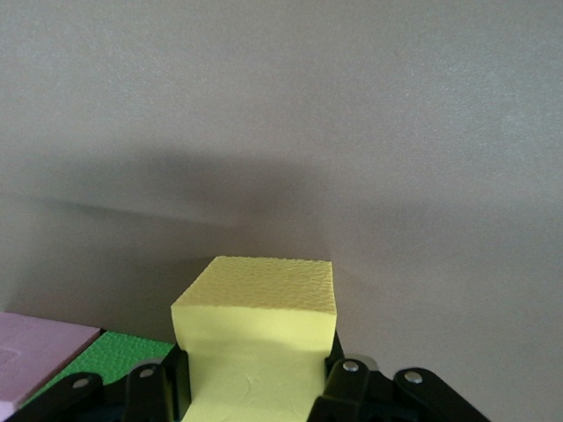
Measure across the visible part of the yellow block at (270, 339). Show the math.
Real size: about 5.7 cm
Edge pixels: (177, 339), (332, 339)
Size in pixels = 332 - 177 = 155 px
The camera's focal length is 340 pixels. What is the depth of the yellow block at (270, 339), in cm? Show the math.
Depth = focal length * real size / size in pixels = 340 * 5.7 / 155 = 12.5 cm
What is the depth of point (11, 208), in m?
0.187
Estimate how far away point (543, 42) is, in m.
0.146
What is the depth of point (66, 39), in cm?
16.6
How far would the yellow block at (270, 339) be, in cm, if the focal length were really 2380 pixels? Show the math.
Depth = focal length * real size / size in pixels = 2380 * 5.7 / 155 = 87.5 cm
